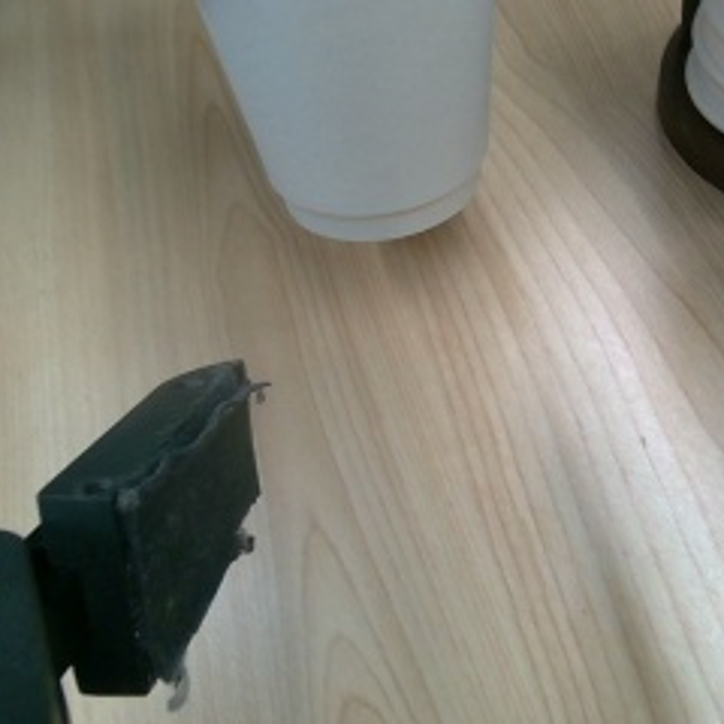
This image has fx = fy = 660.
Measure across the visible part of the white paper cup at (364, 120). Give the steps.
Physical span ~ 6.3 cm
Endpoints: (248, 120), (487, 120)
Span in the image = 487 - 248 = 239 px
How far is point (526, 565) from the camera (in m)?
0.170
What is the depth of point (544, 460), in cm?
18.2
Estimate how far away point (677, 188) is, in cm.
21.6
